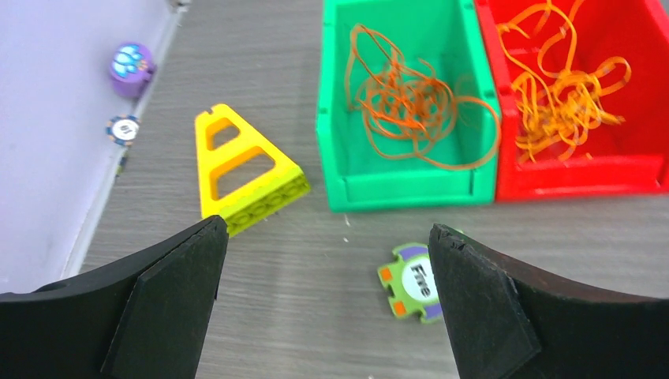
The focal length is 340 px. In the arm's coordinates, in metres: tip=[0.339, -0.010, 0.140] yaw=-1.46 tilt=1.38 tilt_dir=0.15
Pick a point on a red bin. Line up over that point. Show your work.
Red bin: pixel (616, 166)
Spot straight below the gripper: (358, 294)
Gap right in the picture ≈ 0.183 m
Gap up in the picture ≈ 0.068 m
Picture right, in the arm's axes = (cos(yaw), sin(yaw)) = (cos(-1.46), sin(-1.46)) = (0.111, -0.994)
Picture up, in the arm's axes = (-sin(yaw), cos(yaw)) = (0.994, 0.111)
Move = gap right × picture right + gap up × picture up = 0.183 × (0.111, -0.994) + 0.068 × (0.994, 0.111) = (0.088, -0.174) m
New position = tip + move = (0.339, -0.010) + (0.088, -0.174) = (0.427, -0.184) m
Distance to move = √(0.088² + (-0.174)²) = 0.195 m
Lined up before the move (within 0.02 m)? 0.195 ≥ 0.02, so no
